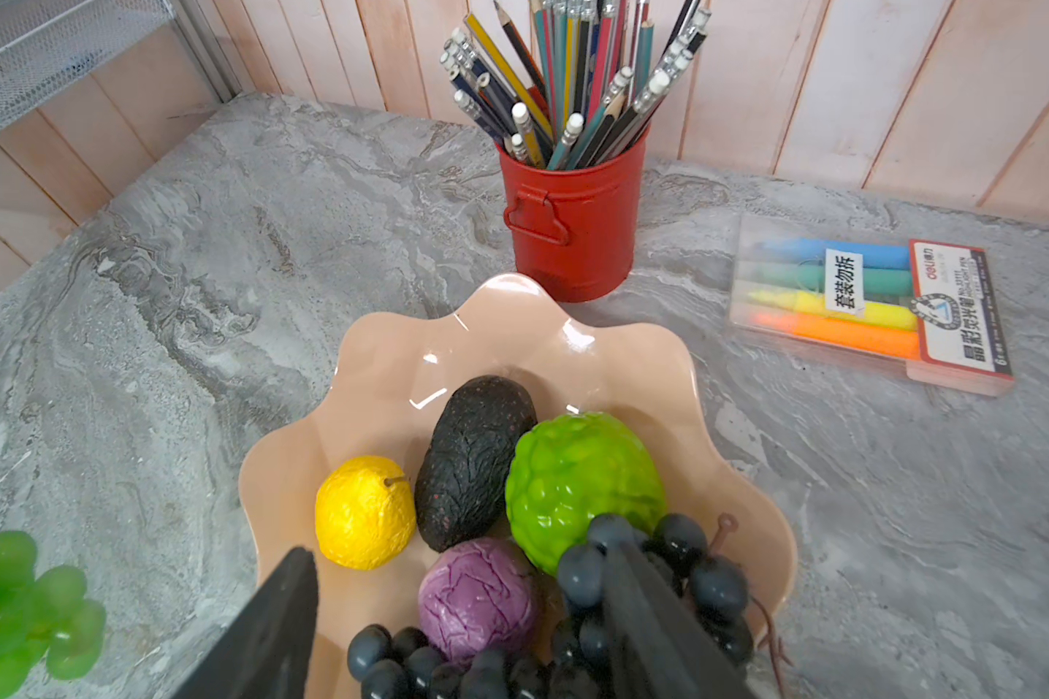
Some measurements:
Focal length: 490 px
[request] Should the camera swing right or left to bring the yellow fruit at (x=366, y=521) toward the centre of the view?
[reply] left
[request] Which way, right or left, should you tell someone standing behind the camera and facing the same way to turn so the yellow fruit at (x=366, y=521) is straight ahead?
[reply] left
